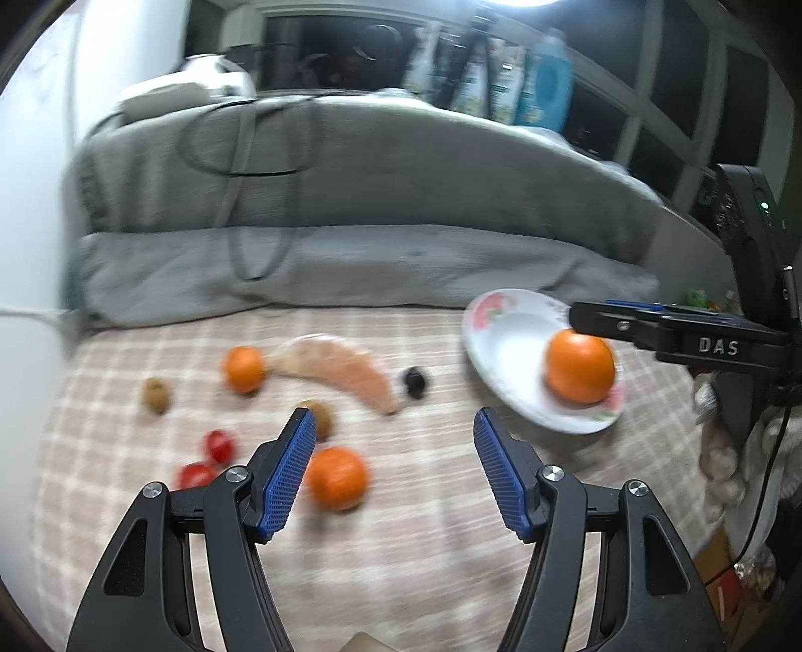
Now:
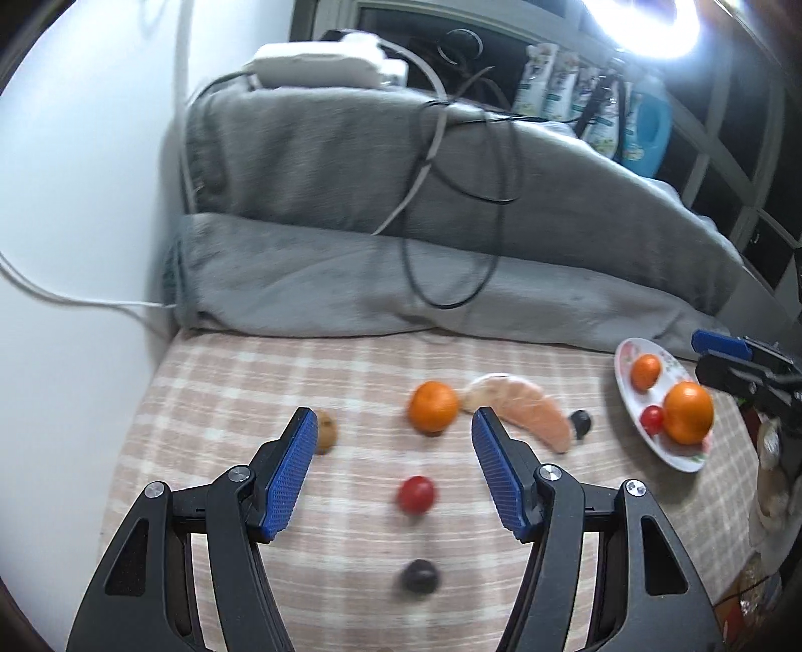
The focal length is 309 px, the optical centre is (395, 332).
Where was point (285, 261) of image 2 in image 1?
[148, 262]
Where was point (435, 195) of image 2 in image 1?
[258, 183]
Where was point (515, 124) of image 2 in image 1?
[318, 100]
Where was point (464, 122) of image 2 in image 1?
[268, 112]
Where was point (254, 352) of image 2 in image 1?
[129, 341]
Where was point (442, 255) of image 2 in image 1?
[266, 235]
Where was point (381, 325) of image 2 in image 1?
[221, 306]
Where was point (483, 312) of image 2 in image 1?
[311, 281]
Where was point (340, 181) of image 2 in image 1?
[182, 189]
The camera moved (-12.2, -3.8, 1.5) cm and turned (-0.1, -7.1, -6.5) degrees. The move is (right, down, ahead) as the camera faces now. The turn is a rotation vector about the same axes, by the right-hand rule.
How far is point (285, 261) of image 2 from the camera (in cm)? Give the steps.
Same point in image 1: (148, 262)
Lens distortion: too large to triangulate
Depth by eye: about 25.5 cm
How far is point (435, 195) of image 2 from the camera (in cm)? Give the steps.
Same point in image 1: (258, 183)
Lens distortion: too large to triangulate
Depth by eye: about 25.5 cm
